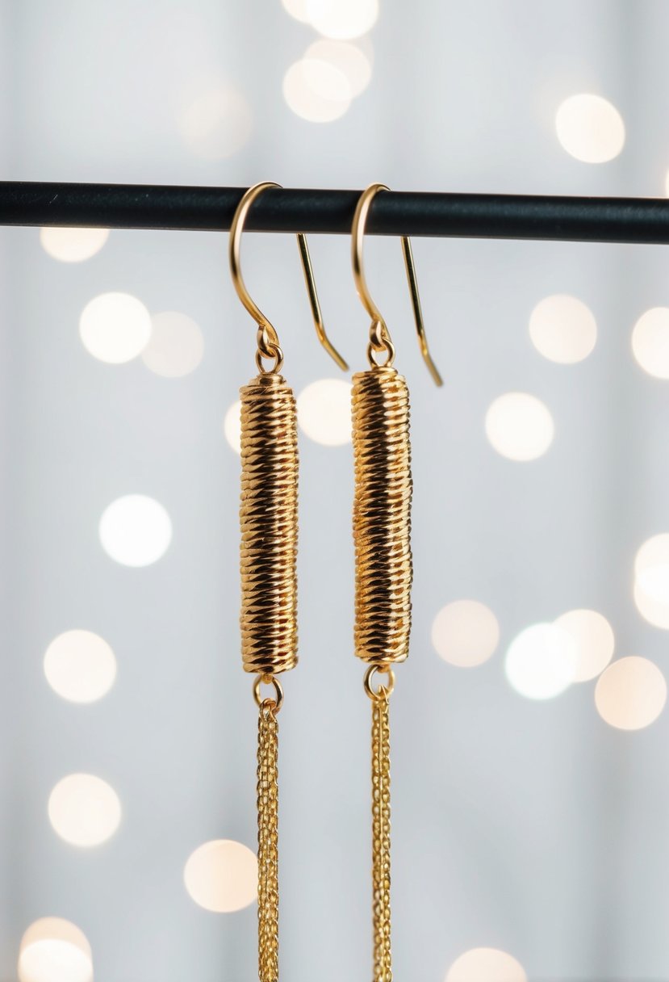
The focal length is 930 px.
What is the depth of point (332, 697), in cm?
11.6
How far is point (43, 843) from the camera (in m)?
0.116
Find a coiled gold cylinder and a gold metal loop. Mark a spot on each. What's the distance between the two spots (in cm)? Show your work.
Coiled gold cylinder: pixel (269, 526), depth ≈ 7.9 cm
Gold metal loop: pixel (365, 287), depth ≈ 7.6 cm
Offset across the image ≈ 2.1 cm
Depth offset = 7.9 − 7.6 = 0.3 cm
Straight-line distance = √(offset across the image² + depth offset²) = √(2.1² + 0.3²) = 2.1 cm
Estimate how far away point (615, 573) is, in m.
0.118
